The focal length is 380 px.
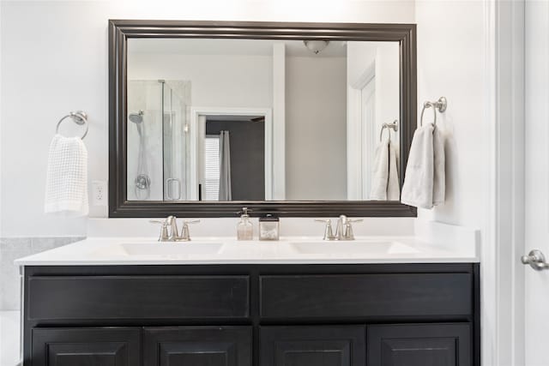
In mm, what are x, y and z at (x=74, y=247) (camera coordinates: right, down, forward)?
(-812, 261, 1539)

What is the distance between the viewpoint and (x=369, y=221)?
1840mm

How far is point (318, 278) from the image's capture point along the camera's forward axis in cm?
128

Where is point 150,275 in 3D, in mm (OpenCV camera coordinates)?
(-413, 308, 1264)

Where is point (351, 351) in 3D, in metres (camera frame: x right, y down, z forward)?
(0.26, 0.57, 1.28)

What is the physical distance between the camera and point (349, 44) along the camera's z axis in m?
1.85

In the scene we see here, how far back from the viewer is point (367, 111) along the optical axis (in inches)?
73.0

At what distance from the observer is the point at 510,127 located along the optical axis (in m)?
1.24

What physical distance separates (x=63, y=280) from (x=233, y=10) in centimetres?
138

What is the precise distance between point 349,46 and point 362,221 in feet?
2.80

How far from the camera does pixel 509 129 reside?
124cm

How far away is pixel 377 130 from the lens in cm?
186

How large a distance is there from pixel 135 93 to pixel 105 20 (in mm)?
372

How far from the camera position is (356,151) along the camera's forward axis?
185 cm

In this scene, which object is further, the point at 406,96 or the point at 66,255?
the point at 406,96

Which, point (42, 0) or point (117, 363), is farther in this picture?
point (42, 0)

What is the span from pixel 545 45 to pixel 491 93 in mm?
190

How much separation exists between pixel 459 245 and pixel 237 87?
1182 millimetres

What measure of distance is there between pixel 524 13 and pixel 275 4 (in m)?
1.05

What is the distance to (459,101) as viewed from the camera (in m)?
1.46
